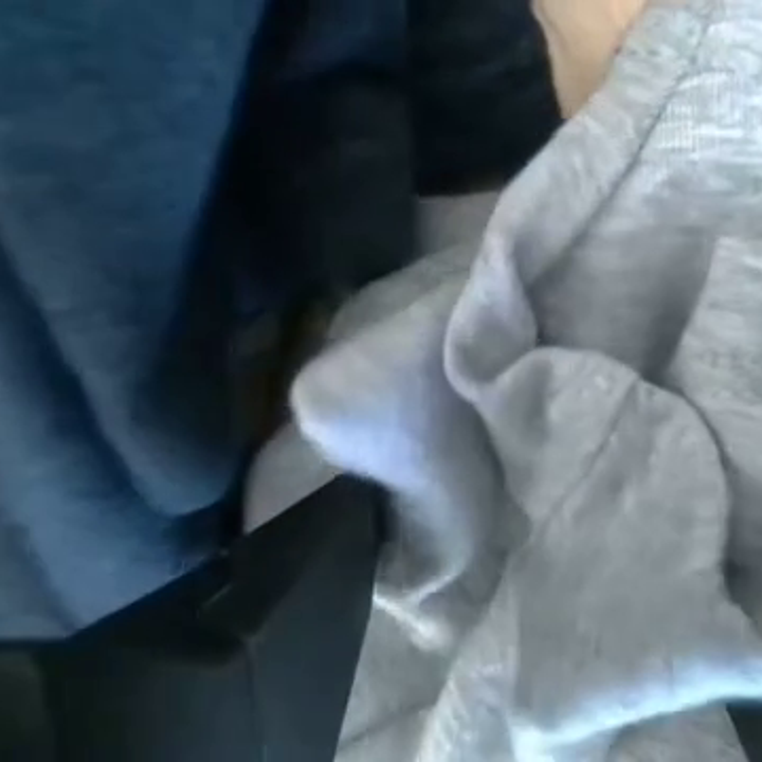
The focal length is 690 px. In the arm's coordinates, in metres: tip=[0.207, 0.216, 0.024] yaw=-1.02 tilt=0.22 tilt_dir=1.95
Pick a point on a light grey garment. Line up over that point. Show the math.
Light grey garment: at (640, 426)
Going straight down, the gripper lands at: (536, 499)
Error right in the image ≈ 0.014 m
Error up in the image ≈ 0.023 m
Image right, in the arm's axes = (cos(yaw), sin(yaw)) = (cos(-1.02), sin(-1.02)) = (0.523, -0.852)
Image up, in the arm's axes = (-sin(yaw), cos(yaw)) = (0.852, 0.523)
Move = error right × image right + error up × image up = 0.014 × (0.523, -0.852) + 0.023 × (0.852, 0.523) = (0.027, 0.000) m
Target = tip + move = (0.207, 0.216) + (0.027, 0.000) = (0.234, 0.216) m
Length of the move = √(0.027² + 0.000²) = 0.027 m
Lined up before moving (within 0.02 m)? 0.027 ≥ 0.02, so no
